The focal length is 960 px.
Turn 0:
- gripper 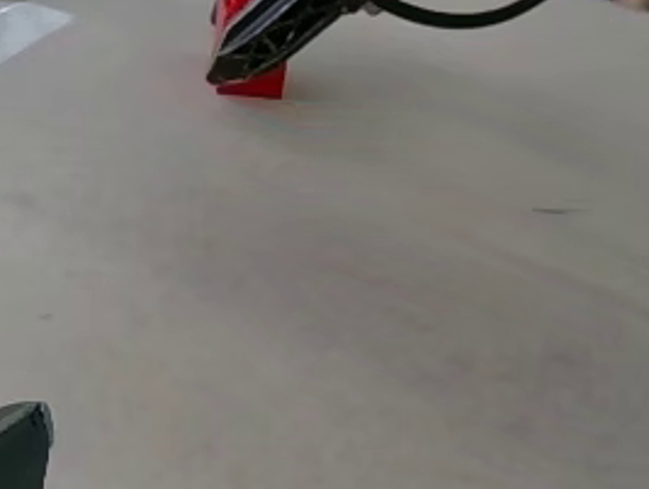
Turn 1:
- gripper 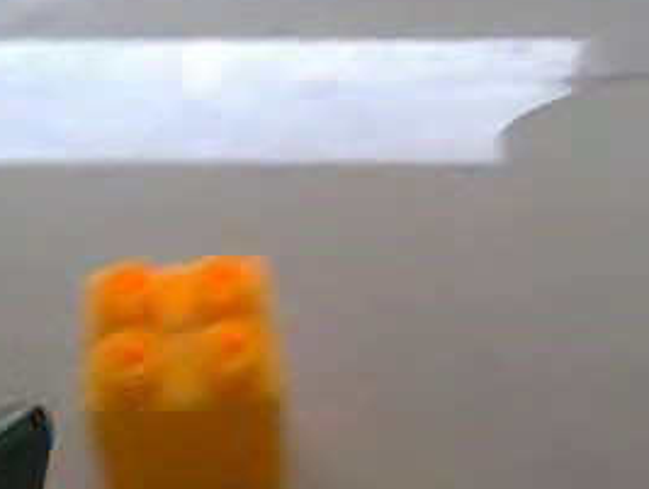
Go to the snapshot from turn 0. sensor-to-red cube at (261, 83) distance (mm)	443
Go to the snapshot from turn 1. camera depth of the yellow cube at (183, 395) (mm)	147
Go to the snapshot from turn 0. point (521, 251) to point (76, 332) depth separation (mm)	82
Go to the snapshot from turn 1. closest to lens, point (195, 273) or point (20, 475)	point (20, 475)
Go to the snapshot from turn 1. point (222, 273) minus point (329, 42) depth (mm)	-141
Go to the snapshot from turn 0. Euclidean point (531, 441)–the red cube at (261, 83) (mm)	224
